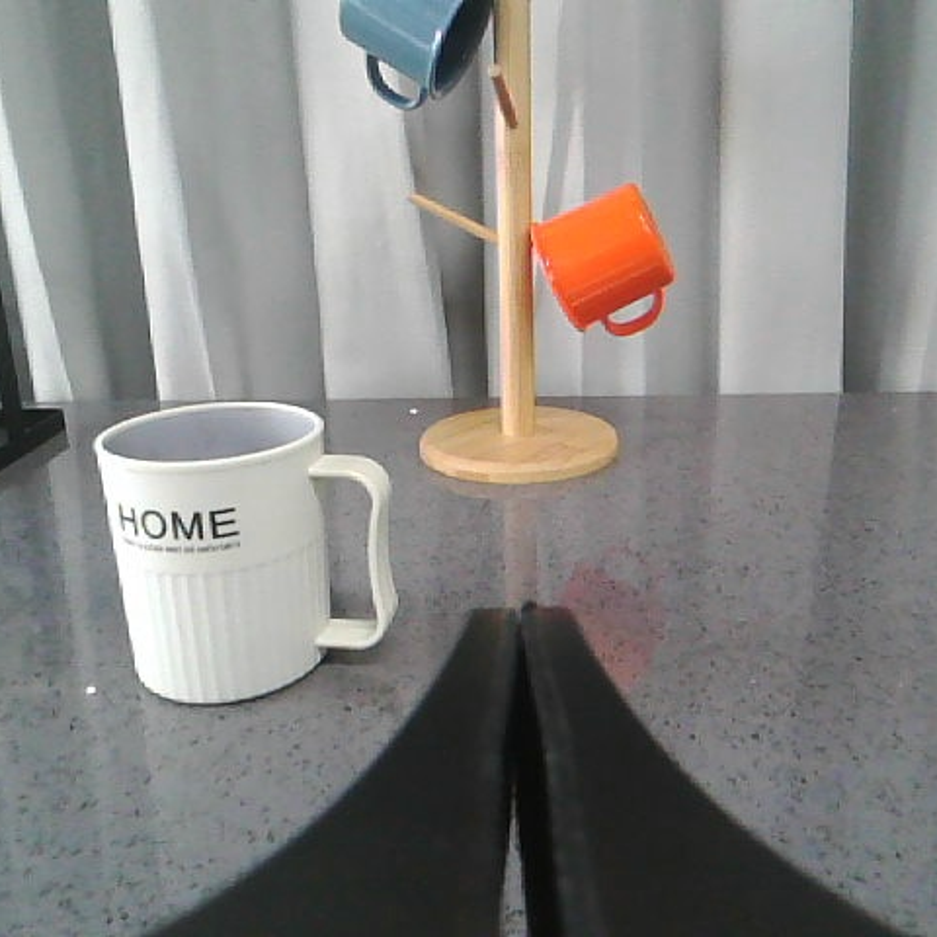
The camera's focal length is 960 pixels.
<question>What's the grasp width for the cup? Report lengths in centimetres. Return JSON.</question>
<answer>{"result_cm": 10.0}</answer>
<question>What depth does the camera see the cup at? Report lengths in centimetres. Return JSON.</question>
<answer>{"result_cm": 34.2}</answer>
